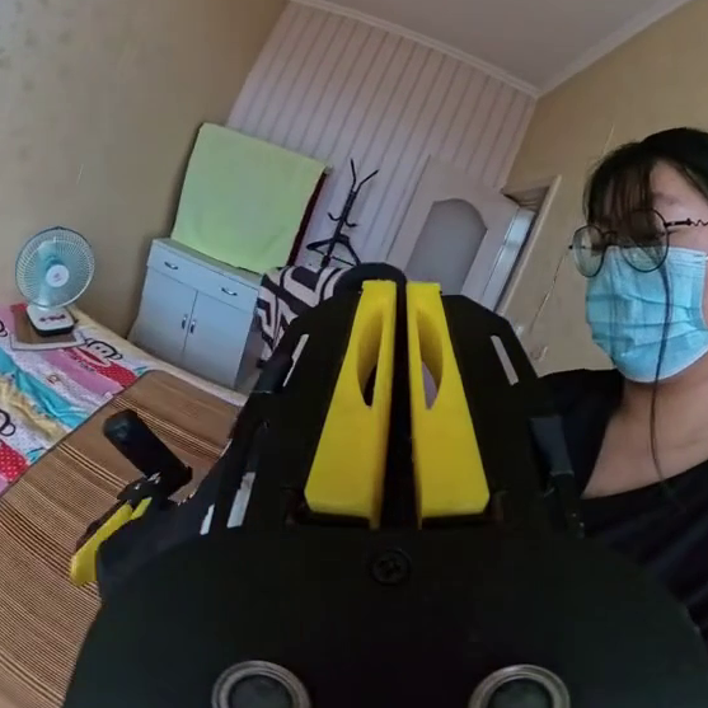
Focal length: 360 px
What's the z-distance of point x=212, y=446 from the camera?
It's roughly 142.4 centimeters from the lens.
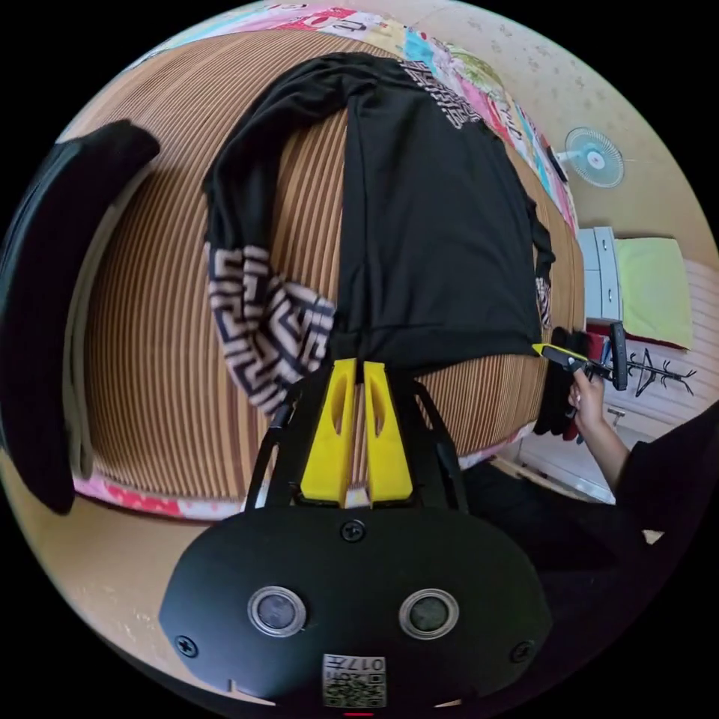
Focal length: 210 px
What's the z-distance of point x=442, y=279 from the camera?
It's roughly 27.0 centimeters from the lens.
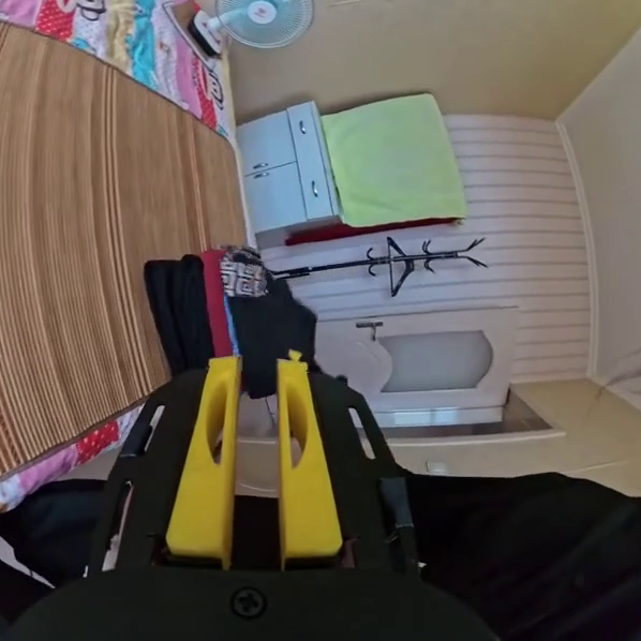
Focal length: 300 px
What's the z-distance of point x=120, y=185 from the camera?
It's roughly 57.9 centimeters from the lens.
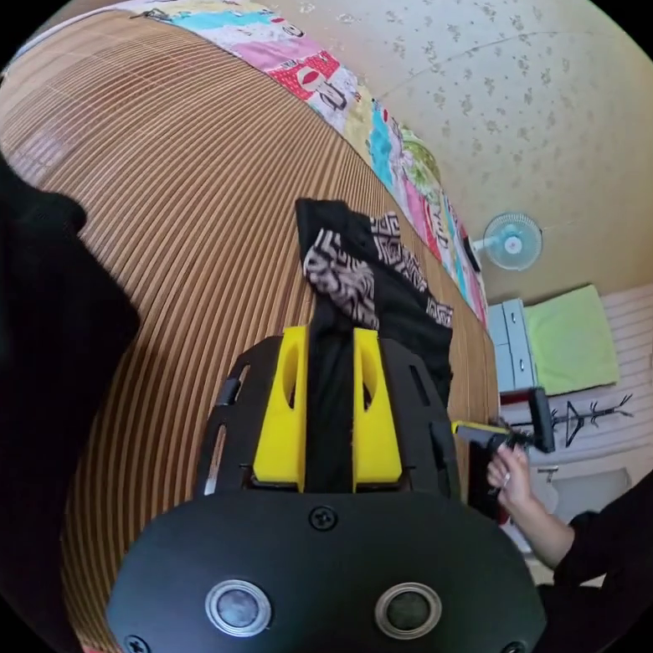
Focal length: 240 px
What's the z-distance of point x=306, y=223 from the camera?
It's roughly 30.7 centimeters from the lens.
